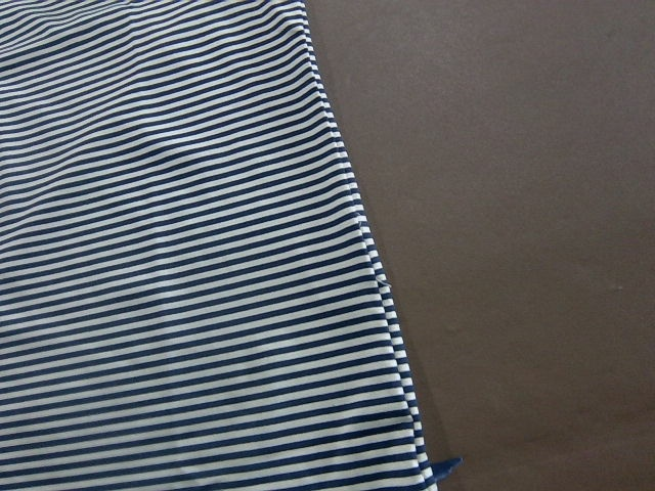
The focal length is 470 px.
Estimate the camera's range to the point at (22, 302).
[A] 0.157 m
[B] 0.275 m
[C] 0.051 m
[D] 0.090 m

B

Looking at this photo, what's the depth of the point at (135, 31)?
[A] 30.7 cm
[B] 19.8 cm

A

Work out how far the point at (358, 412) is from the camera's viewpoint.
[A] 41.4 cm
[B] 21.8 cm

B

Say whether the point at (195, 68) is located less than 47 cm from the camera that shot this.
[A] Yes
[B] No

A

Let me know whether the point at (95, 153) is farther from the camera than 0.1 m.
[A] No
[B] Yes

B

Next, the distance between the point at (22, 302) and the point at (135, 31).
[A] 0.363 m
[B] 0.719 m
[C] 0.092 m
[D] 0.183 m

D

